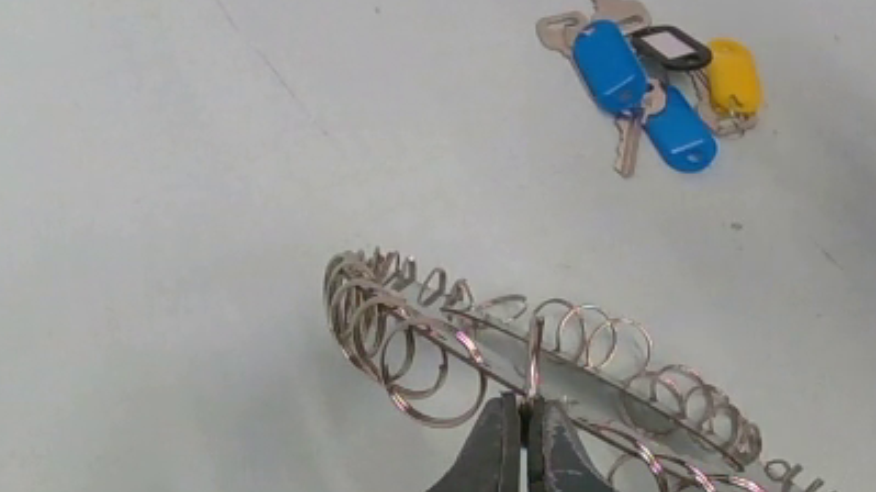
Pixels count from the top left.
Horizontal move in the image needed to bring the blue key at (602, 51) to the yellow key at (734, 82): right.
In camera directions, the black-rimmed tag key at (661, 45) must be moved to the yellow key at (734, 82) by 1.2 inches right, 0.7 inches down and 0.3 inches back.
